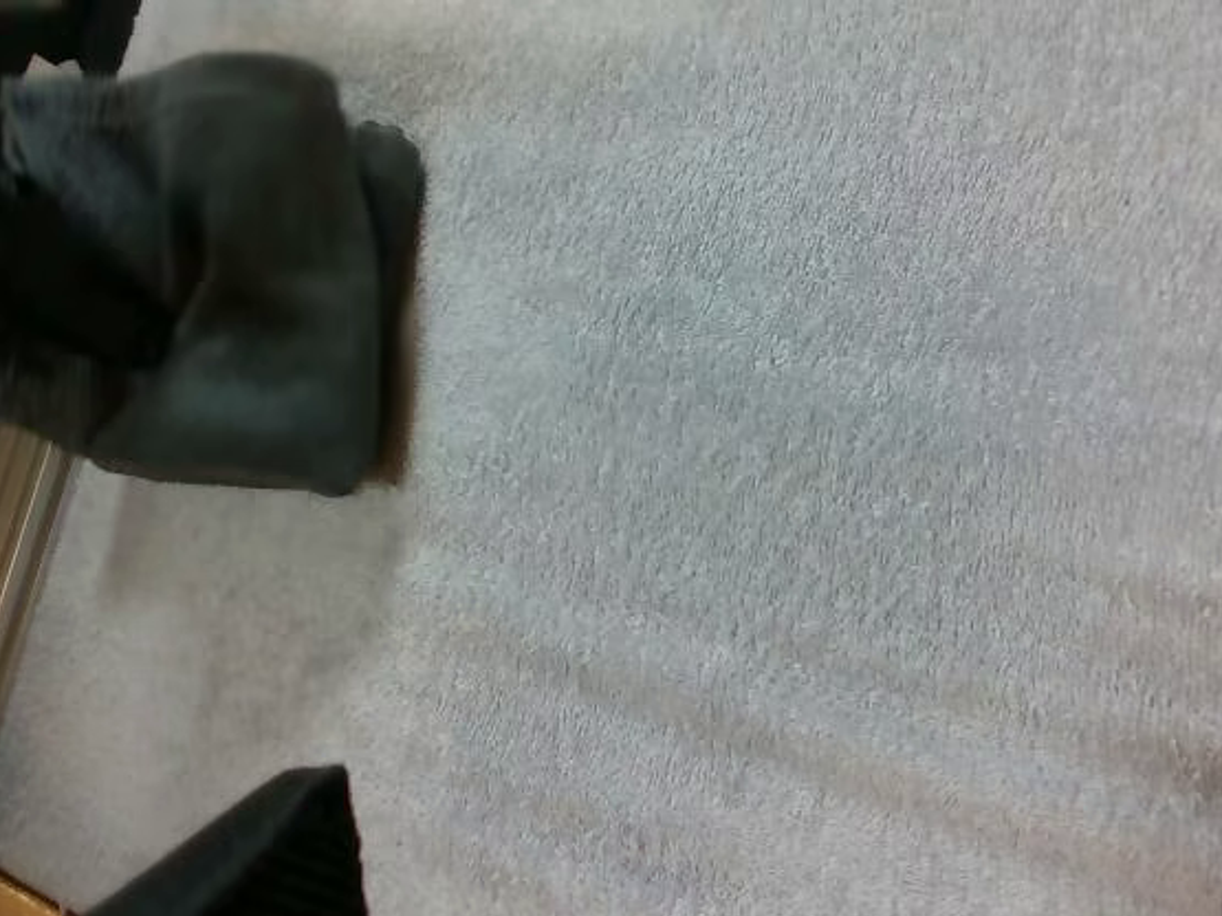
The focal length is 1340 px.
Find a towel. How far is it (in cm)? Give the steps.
Position in the image: (243, 309)
Edges: (199, 480), (214, 56)
Apparent span = √((214 - 199)² + (480 - 56)²) = 424 px
True span ≈ 15.7 cm
Distance from the camera = focal length · true span / apparent span = 1340 · 15.7 / 424 = 49.6 cm
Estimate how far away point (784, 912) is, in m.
0.39
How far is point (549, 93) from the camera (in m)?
0.51
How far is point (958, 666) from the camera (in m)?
0.38
